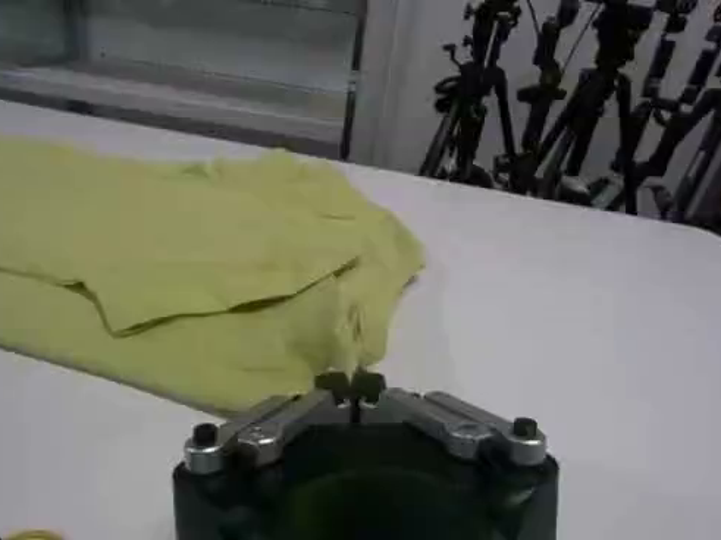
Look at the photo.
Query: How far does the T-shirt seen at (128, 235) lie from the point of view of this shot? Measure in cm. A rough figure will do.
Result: ~36 centimetres
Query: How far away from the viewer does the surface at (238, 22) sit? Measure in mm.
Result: ~1334 millimetres
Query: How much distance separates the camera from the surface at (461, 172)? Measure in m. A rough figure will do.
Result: ~1.08 metres
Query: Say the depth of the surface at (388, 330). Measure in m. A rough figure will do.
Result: ~0.31 metres
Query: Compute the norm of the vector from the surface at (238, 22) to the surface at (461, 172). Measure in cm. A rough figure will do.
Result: ~77 centimetres
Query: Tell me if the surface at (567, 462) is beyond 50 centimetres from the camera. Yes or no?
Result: no
